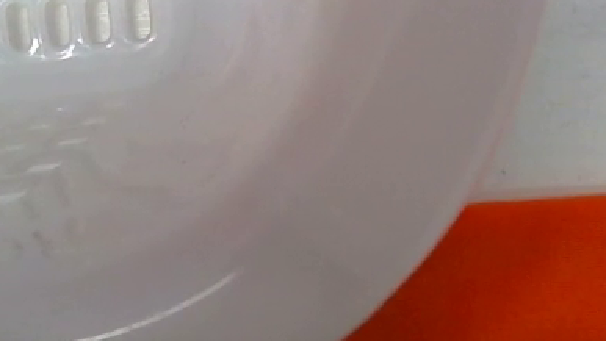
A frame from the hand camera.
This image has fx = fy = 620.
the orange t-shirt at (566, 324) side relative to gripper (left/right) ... right
